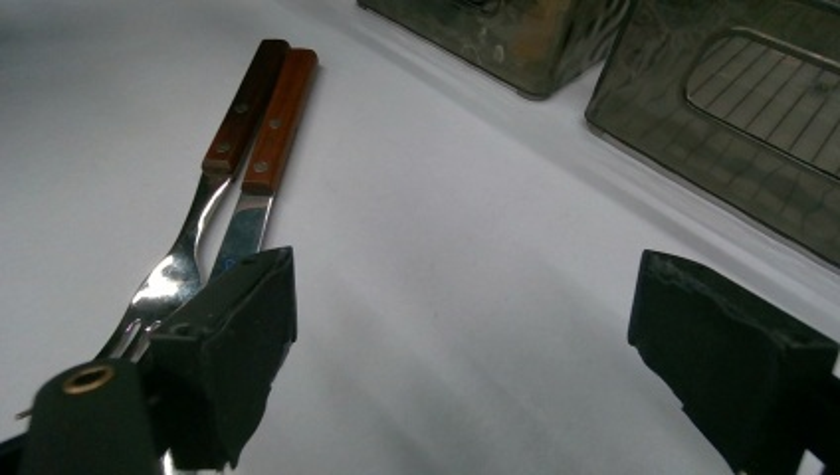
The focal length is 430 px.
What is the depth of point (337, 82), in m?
0.23
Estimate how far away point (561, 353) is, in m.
0.14
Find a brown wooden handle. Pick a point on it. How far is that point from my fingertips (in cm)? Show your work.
Where the fingertips would meet: at (453, 262), depth ≈ 11.2 cm
Brown wooden handle: at (276, 137), depth ≈ 18.2 cm
Ahead = object depth - fingertip depth = 18.2 - 11.2 = 7.0 cm
Right of the fingertips ≈ -7.0 cm
Down from the fingertips ≈ -4.9 cm
Total distance = √(ahead² + right² + down²) = √(7.0² + (-7.0)² + (-4.9)²) = 11.0 cm
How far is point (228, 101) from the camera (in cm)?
21.2
